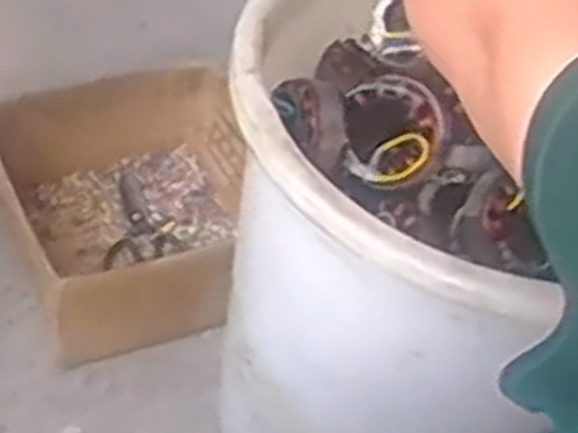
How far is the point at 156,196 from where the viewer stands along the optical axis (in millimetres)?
1280

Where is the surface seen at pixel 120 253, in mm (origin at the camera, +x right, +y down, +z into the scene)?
(-196, 44, 1228)

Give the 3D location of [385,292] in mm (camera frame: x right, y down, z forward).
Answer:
(63, 51, 734)

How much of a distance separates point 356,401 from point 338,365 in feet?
0.110

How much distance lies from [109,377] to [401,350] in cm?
46.7

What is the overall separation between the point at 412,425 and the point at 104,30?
100.2 cm

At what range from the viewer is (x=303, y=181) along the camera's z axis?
699 millimetres

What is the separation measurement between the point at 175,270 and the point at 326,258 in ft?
1.276

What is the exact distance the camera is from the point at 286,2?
34.09 inches

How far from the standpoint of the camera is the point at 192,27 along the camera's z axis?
67.86 inches

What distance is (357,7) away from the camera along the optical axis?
915 mm

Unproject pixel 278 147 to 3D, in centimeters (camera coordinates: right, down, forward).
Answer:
(-0.7, -4.6, 71.3)

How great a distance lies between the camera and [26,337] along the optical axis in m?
1.150

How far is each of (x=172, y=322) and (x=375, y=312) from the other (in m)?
0.445

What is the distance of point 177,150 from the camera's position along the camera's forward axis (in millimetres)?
1328

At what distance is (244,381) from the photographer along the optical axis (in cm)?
95.1

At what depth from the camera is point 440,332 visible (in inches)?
28.62
